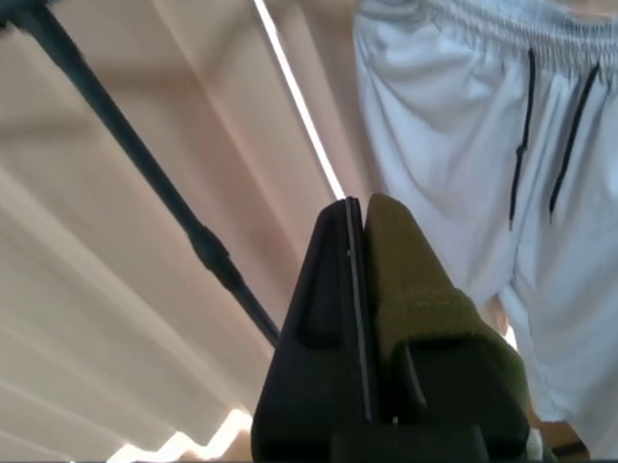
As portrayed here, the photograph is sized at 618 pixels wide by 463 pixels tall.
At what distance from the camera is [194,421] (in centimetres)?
126.4

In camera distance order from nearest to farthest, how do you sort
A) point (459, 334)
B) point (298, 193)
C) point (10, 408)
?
point (459, 334), point (298, 193), point (10, 408)

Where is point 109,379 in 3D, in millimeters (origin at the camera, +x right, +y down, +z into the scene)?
(-449, 333, 1019)

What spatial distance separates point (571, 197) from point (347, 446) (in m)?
0.405

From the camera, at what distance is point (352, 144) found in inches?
24.95

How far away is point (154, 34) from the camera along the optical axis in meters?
0.566

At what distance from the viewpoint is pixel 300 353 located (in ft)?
0.285

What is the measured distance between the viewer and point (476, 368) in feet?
0.253

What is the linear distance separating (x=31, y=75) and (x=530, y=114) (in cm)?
58.0

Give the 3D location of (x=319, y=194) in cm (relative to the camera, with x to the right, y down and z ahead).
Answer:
(1.7, -5.9, 71.0)

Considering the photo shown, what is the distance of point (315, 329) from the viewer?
0.302 ft

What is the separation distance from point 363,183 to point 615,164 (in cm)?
38.4

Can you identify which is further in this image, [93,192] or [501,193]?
[93,192]

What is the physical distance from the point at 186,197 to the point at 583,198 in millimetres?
524

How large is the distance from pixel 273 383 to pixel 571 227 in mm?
417

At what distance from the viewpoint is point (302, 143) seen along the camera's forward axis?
0.636 metres

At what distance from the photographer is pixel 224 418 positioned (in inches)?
52.37

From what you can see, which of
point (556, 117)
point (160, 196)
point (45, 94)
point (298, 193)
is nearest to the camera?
point (556, 117)

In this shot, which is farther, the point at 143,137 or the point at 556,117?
the point at 143,137

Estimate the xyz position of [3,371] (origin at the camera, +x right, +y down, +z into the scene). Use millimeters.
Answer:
(-642, 295, 959)

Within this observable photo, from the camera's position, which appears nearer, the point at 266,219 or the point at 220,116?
the point at 220,116

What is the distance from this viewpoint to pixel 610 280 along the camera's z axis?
16.69 inches
